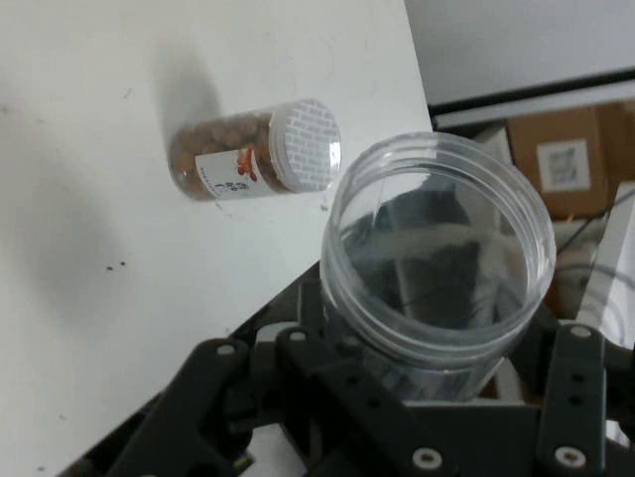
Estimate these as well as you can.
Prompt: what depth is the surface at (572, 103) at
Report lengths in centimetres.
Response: 102

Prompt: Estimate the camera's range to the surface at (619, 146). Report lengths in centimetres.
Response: 115

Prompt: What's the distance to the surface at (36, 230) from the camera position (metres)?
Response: 0.38

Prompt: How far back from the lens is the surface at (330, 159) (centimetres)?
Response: 43

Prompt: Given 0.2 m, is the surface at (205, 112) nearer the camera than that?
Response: no

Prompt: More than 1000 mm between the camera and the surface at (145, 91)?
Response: no

